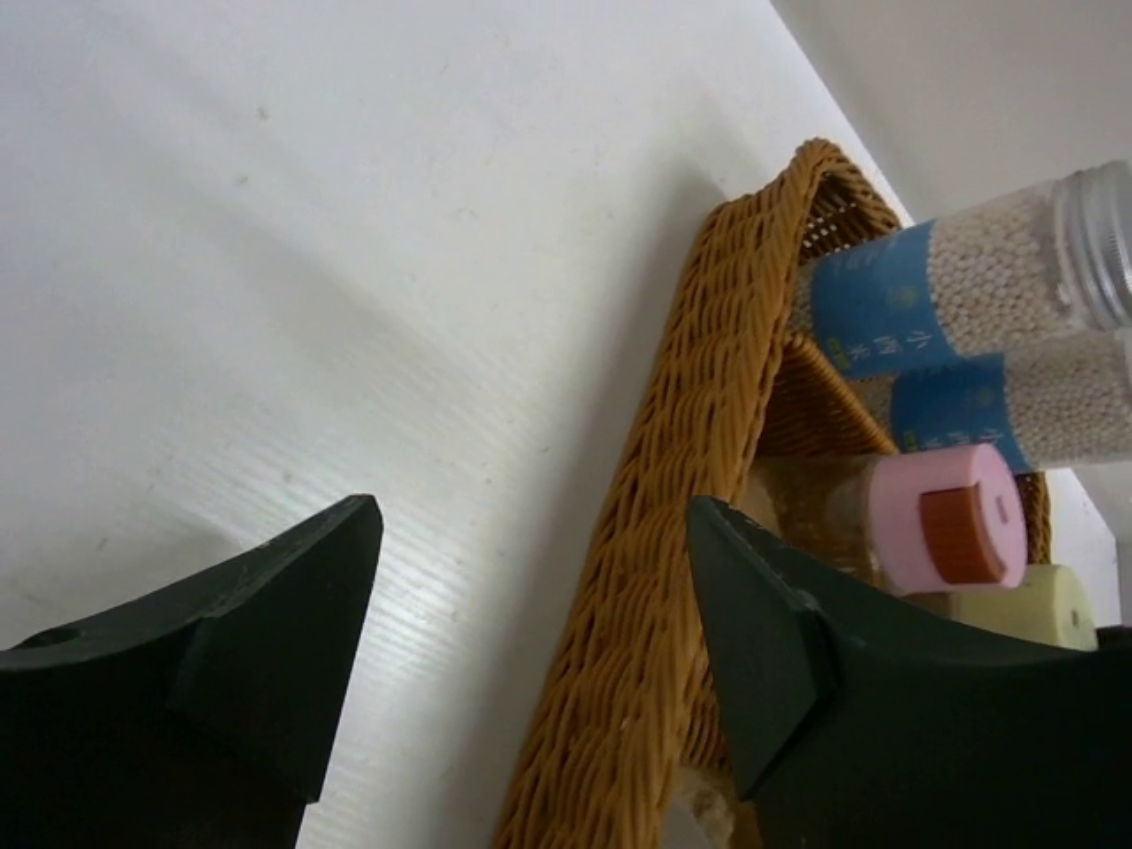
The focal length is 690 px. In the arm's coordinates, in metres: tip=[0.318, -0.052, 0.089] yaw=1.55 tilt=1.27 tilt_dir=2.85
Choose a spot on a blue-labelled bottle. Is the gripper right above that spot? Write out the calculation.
Blue-labelled bottle: at (1023, 269)
Where the gripper would land: (369, 544)
Gap right in the picture: about 0.171 m
Gap up in the picture: about 0.097 m
Picture right, in the arm's axes = (cos(yaw), sin(yaw)) = (cos(1.55), sin(1.55)) = (0.021, 1.000)
Picture up, in the arm's axes = (-sin(yaw), cos(yaw)) = (-1.000, 0.021)
Move = gap right * picture right + gap up * picture up = 0.171 * (0.021, 1.000) + 0.097 * (-1.000, 0.021) = (-0.093, 0.173) m
Goal = tip + move = (0.318, -0.052) + (-0.093, 0.173) = (0.225, 0.121) m
Distance to move = sqrt((-0.093)^2 + 0.173^2) = 0.196 m
Lined up (within 0.02 m)? 0.196 >= 0.02, so no
